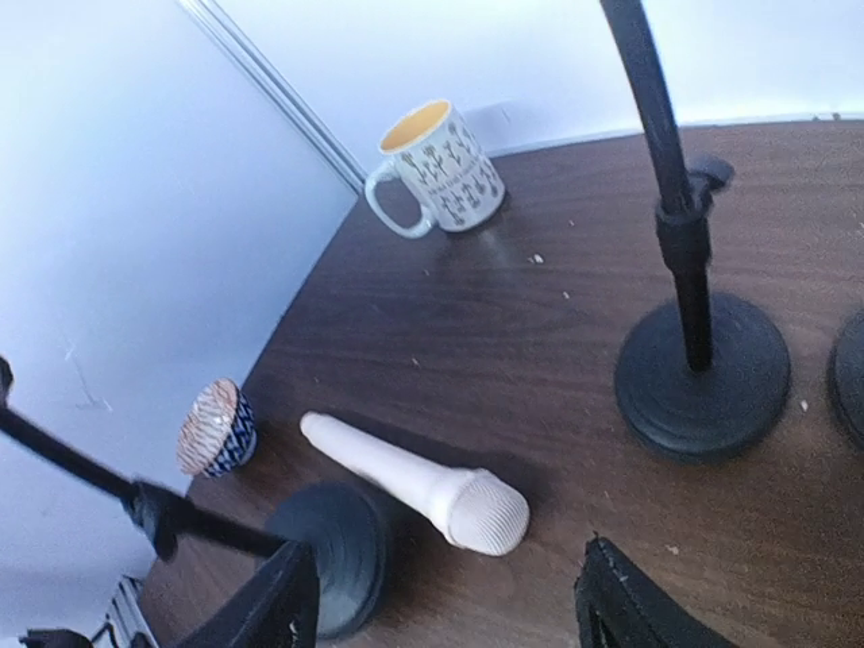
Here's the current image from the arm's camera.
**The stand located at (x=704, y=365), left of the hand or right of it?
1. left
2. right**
2.

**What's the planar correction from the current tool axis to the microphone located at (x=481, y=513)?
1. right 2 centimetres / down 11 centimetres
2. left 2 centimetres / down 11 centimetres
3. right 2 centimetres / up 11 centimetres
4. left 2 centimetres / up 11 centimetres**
1.

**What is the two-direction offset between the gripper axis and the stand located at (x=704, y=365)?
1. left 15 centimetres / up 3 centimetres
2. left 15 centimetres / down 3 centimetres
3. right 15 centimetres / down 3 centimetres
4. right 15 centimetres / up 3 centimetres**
3.

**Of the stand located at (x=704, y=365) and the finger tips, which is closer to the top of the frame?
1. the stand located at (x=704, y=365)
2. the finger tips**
1.

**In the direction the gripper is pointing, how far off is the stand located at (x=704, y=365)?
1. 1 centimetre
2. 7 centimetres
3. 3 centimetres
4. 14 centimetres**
4.

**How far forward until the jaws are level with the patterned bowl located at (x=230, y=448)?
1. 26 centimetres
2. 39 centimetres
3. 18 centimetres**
1.

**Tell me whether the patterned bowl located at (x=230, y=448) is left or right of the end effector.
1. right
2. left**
2.

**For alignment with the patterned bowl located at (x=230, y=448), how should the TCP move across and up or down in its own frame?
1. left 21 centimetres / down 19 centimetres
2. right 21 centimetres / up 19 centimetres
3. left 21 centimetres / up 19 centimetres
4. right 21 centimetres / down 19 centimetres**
1.

